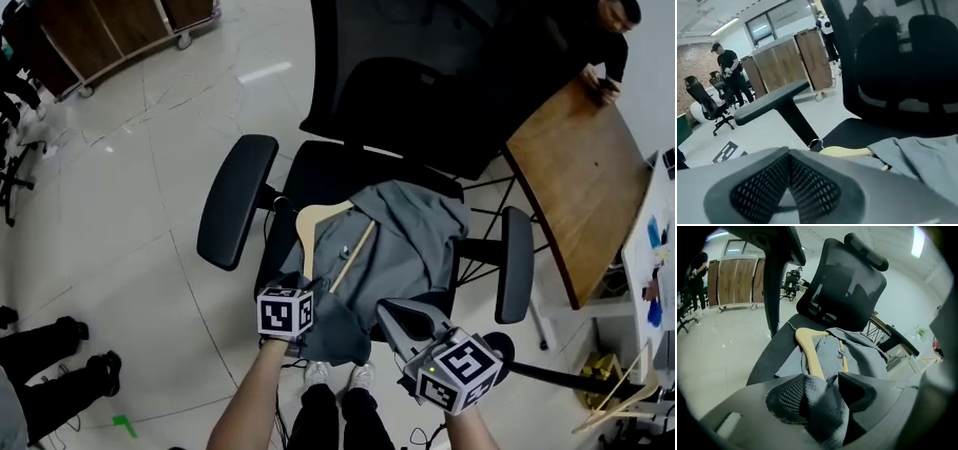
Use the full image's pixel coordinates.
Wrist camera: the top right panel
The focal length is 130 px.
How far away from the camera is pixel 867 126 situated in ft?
1.615

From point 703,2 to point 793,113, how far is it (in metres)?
3.014

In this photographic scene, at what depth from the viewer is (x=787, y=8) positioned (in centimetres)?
341.4

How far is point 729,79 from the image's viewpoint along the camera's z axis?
2.350 m

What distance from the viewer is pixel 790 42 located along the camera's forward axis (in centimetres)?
152.7

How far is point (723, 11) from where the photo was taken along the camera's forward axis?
7.801 feet

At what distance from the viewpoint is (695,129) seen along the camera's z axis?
2414 millimetres

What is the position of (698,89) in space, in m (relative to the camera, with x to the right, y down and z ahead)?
(-1.723, -0.255, 1.454)

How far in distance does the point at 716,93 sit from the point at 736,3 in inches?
103.28

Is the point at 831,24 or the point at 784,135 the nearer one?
the point at 831,24

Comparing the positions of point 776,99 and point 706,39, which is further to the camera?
point 706,39

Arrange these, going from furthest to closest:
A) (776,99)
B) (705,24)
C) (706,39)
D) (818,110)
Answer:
(706,39)
(705,24)
(818,110)
(776,99)

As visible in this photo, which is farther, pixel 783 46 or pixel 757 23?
pixel 757 23

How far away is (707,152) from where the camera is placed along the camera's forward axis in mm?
1543

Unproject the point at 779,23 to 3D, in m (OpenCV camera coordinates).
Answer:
(-1.177, -2.932, 3.662)

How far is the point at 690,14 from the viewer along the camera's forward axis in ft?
5.197

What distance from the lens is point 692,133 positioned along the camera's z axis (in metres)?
2.273

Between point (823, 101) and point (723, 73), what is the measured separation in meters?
2.010

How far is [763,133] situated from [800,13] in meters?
3.887

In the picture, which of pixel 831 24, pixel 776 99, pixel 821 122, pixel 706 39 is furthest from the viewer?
pixel 706 39

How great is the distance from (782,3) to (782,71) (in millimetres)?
3361

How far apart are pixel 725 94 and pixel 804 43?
2186 mm

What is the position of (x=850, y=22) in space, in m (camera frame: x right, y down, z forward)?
(0.124, -0.292, 0.390)
